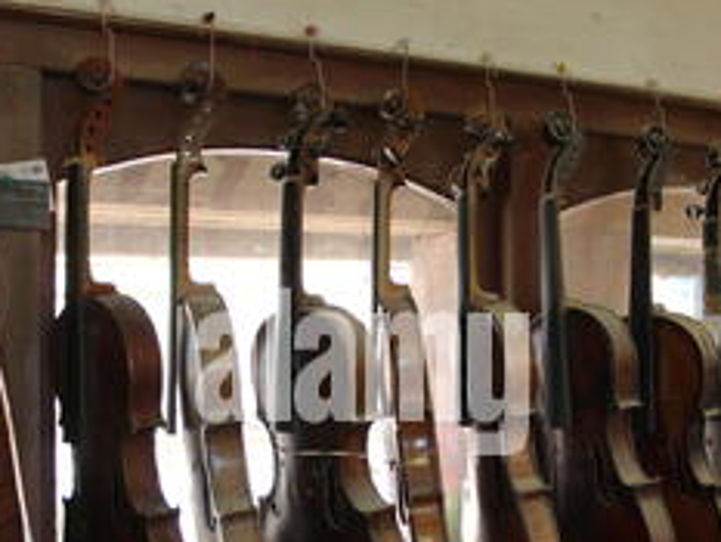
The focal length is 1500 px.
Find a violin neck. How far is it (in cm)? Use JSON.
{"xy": [642, 305], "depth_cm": 167.5}
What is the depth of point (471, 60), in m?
1.679
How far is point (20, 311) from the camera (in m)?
1.482
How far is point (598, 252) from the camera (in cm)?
183.6
